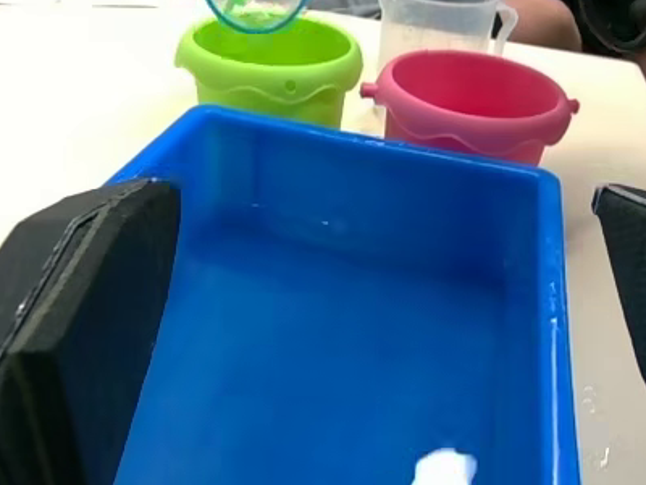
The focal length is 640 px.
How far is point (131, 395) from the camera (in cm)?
7.5
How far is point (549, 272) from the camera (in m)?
0.247
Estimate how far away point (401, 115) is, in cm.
35.8
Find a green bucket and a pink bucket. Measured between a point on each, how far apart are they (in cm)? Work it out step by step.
Green bucket: pixel (296, 73), depth ≈ 36.3 cm
Pink bucket: pixel (428, 83), depth ≈ 41.9 cm
Difference in the image plane ≈ 8.1 cm
Depth difference = 41.9 − 36.3 = 5.6 cm
Total distance = √(difference in the image plane² + depth difference²) = √(8.1² + 5.6²) = 9.8 cm
